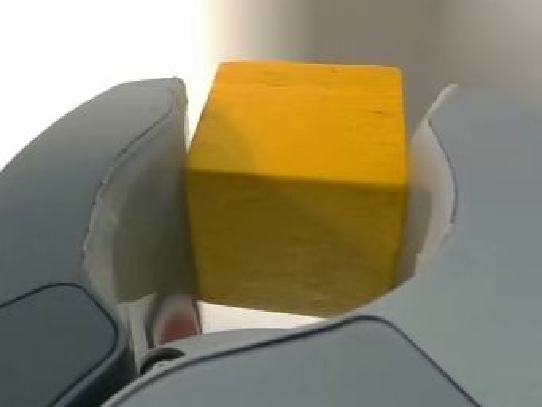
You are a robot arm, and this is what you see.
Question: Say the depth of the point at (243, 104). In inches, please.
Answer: approx. 4.6 in

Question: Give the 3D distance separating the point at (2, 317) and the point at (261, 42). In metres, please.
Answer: approx. 0.162 m

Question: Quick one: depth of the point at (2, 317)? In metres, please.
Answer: approx. 0.070 m

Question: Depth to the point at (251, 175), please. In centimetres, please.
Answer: approx. 10.3 cm

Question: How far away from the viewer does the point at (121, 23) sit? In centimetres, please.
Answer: approx. 21.4 cm

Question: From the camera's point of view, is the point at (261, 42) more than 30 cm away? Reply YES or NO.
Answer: NO

